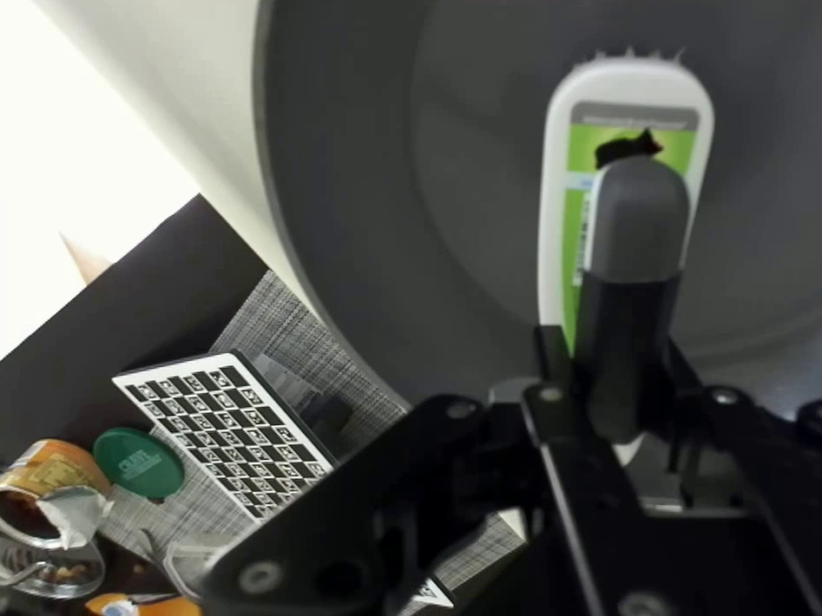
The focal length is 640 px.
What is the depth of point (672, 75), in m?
0.14
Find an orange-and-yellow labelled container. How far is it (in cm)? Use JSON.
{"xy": [63, 469], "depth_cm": 61.1}
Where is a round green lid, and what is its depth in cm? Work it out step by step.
Position in the image: (139, 462)
Edges: (95, 441), (182, 484)
Span in the image = sqrt((182 - 95)^2 + (484 - 441)^2) = 97 px
Actual span ≈ 9.2 cm
Depth = focal length * actual span / span in the image = 640 * 9.2 / 97 = 60.7 cm
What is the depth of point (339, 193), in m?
0.17
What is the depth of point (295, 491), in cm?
55.0
